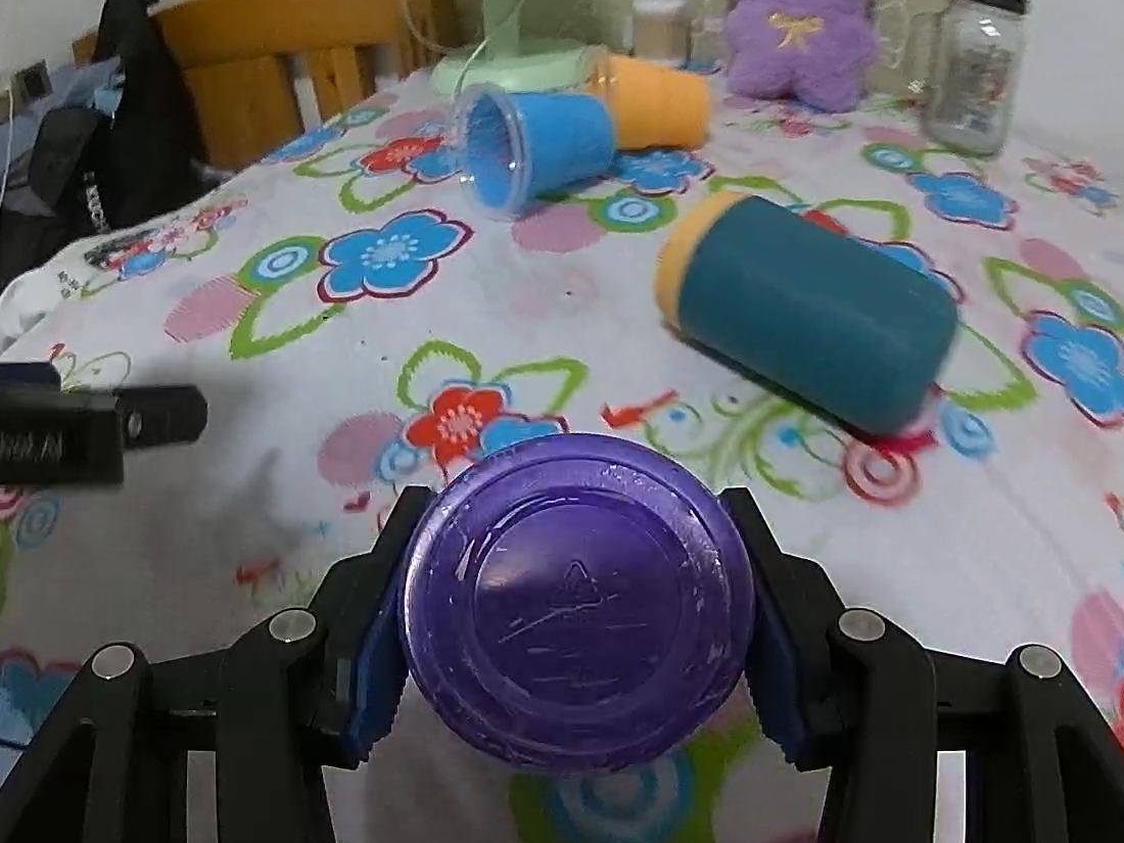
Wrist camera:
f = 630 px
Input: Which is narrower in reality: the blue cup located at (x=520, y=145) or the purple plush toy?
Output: The blue cup
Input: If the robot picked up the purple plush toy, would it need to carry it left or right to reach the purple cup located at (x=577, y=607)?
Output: Left
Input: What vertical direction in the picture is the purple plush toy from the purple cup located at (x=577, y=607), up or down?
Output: Up
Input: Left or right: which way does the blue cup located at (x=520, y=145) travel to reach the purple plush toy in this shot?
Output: Right
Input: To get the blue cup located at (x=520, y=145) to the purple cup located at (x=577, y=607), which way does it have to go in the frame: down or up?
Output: Down
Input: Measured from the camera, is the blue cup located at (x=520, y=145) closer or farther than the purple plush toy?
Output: Closer
